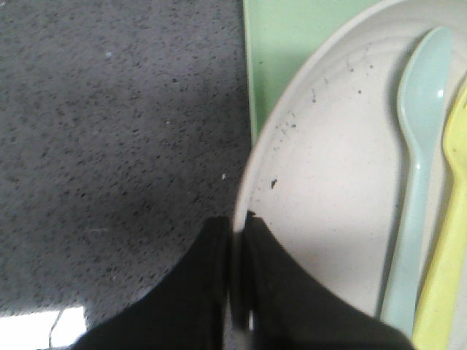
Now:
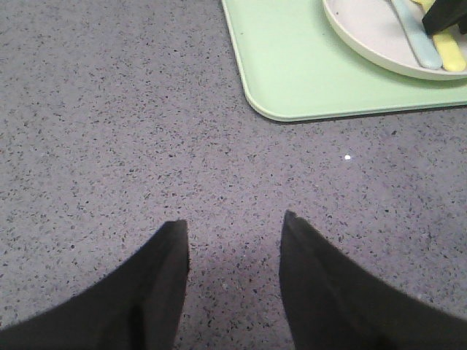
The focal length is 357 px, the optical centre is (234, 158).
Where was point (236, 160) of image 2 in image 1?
hidden
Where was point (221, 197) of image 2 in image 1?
hidden
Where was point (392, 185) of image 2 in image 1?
hidden
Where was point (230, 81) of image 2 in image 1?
[236, 138]
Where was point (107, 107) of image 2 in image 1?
[81, 170]
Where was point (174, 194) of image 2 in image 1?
hidden
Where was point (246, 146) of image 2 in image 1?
hidden
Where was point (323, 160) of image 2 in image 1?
hidden
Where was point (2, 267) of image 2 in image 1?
out of view
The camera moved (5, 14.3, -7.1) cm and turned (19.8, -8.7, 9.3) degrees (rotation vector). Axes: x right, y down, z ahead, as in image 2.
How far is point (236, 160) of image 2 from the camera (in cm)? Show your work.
Match in image 1: hidden, so can't triangulate
Depth by eye ≈ 28.2 cm
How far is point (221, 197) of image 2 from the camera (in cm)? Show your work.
Match in image 1: hidden, so can't triangulate
Depth by eye ≈ 26.4 cm
